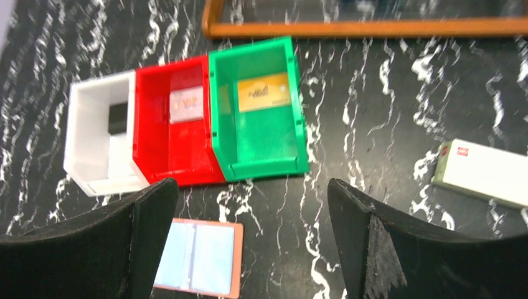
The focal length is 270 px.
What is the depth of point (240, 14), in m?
0.48
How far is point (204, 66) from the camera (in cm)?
38.6
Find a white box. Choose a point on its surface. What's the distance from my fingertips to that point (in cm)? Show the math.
Where the fingertips would meet: at (250, 184), depth ≈ 14.9 cm
White box: at (486, 180), depth ≈ 31.9 cm
Forward = object depth - fingertip depth = 31.9 - 14.9 = 17.0 cm
Right of the fingertips ≈ 27.3 cm
Down from the fingertips ≈ 1.7 cm
Distance = √(forward² + right² + down²) = √(17.0² + 27.3² + 1.7²) = 32.2 cm
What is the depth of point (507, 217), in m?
0.34
